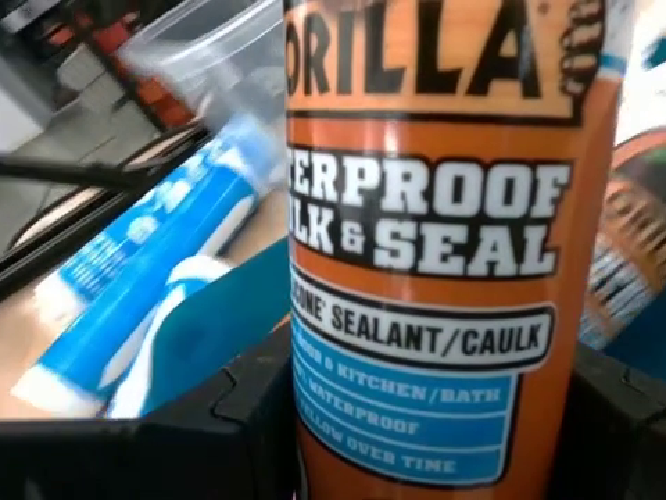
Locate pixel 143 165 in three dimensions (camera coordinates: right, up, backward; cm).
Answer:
(-20.7, 9.2, -50.9)

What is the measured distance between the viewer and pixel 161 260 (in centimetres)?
32.0

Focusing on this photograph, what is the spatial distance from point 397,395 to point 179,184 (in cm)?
35.3

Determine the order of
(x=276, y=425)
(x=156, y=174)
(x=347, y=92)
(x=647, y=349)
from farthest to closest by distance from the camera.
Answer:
(x=156, y=174), (x=647, y=349), (x=276, y=425), (x=347, y=92)

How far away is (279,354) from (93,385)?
249mm

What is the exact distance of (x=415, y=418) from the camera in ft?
0.188

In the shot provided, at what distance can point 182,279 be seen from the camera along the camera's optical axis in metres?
0.269

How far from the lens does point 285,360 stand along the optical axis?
0.078 meters

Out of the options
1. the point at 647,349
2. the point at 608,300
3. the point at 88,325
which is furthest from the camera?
the point at 88,325

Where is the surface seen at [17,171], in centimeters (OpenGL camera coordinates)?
(-31.1, 7.7, -46.4)

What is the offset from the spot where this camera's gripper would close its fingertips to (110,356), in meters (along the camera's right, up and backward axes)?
(-0.156, -0.047, -0.179)

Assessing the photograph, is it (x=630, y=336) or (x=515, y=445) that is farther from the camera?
(x=630, y=336)

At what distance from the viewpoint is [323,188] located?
5.6 centimetres

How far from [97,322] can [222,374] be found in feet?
0.841

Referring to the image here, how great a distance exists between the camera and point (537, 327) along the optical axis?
0.179ft

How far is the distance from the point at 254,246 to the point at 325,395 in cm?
28.9

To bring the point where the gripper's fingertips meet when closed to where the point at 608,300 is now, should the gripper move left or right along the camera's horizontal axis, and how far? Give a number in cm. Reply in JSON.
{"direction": "right", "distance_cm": 5.8}

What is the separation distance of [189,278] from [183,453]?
0.235 m

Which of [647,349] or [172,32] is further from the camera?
[172,32]

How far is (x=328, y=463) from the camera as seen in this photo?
68mm

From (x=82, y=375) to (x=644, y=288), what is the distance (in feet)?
0.956

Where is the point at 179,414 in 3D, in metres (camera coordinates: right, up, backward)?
(-0.020, -0.022, -0.061)

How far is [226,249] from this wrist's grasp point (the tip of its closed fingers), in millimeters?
274

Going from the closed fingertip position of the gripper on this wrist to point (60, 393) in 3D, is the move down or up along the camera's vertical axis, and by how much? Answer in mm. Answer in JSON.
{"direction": "down", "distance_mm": 65}

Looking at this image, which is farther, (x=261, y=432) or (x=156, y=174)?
(x=156, y=174)

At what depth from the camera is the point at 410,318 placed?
5.4 cm

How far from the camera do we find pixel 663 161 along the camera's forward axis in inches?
4.56
